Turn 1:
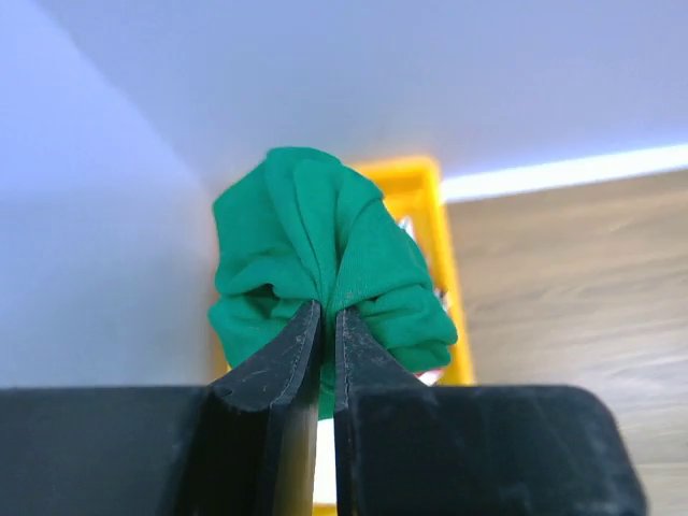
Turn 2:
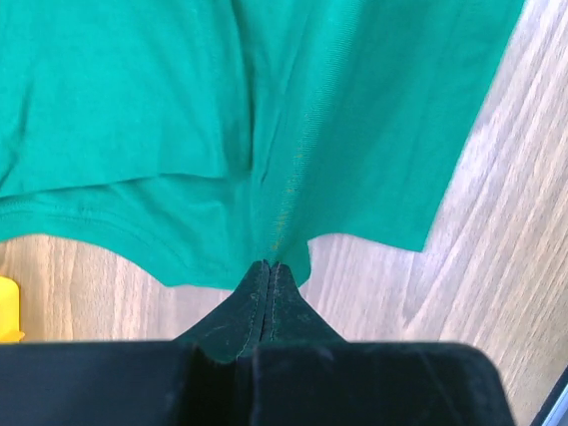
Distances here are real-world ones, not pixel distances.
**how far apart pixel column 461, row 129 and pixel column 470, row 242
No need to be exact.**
They're about 66 millimetres apart.

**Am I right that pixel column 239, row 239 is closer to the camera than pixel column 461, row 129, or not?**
No.

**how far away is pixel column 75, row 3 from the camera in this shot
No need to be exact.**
That's 213 millimetres.

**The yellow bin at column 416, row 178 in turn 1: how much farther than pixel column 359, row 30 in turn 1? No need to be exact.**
The yellow bin at column 416, row 178 in turn 1 is farther by 185 millimetres.

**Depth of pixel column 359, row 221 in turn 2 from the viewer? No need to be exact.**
The depth is 228 millimetres.

